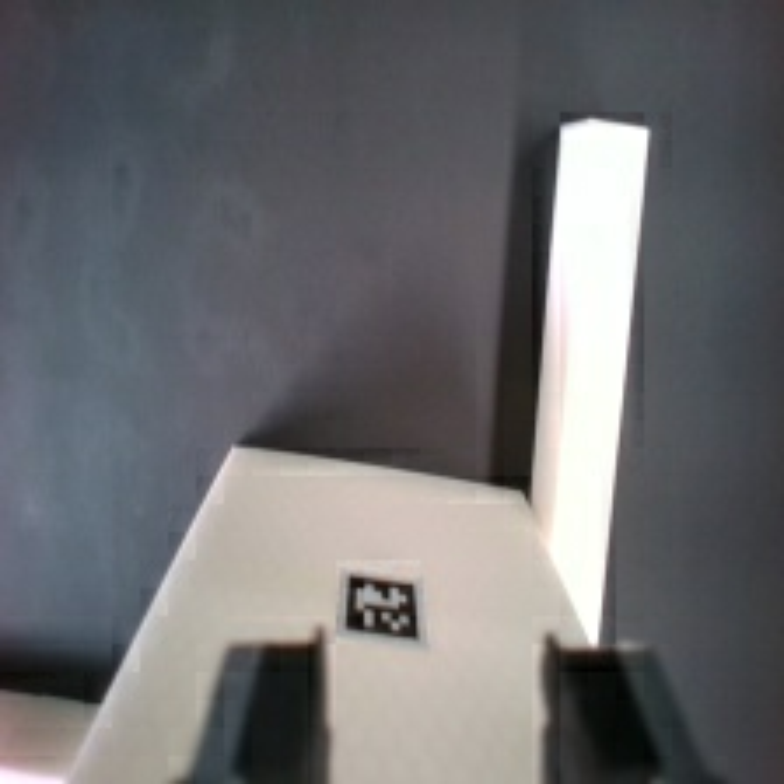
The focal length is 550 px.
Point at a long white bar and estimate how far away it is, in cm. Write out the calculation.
Location: (596, 316)
Endpoints: (541, 376), (625, 384)
Size in the image = √((625 - 541)² + (384 - 376)²) = 84 px
Real size ≈ 3.2 cm
Distance from the camera = focal length × real size / size in the image = 550 × 3.2 / 84 = 21.0 cm
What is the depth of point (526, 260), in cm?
22.1
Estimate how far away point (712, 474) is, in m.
0.235
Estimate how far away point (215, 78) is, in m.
0.208
